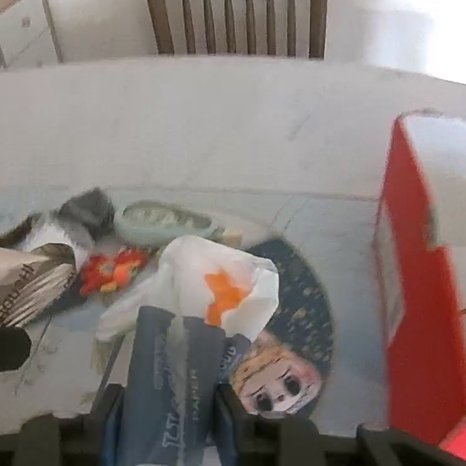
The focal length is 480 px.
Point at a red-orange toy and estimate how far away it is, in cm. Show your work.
Location: (111, 272)
Opposite edges: (81, 278), (144, 265)
Apparent span = sqrt((144 - 81)^2 + (278 - 265)^2) = 64 px
True span: about 4.8 cm
Depth = focal length * true span / apparent span = 480 * 4.8 / 64 = 36.0 cm
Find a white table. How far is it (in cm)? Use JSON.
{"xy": [182, 116], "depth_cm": 49.5}
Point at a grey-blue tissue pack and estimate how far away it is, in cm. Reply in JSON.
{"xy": [174, 391], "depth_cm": 12.0}
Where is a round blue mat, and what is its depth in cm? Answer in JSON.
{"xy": [299, 321], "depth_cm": 30.7}
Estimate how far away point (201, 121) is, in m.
0.48
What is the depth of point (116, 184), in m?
0.43
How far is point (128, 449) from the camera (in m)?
0.11
